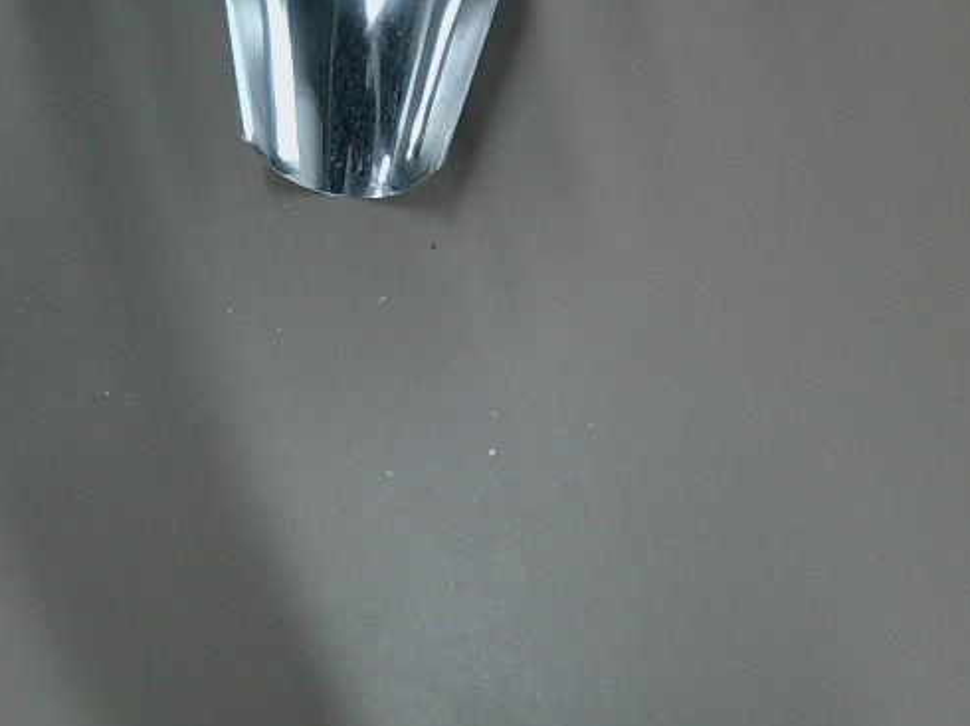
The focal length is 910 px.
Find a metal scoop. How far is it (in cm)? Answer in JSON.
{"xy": [367, 38], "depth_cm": 30.5}
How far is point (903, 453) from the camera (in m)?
0.352
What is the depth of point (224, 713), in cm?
35.2
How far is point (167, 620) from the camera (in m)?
0.347
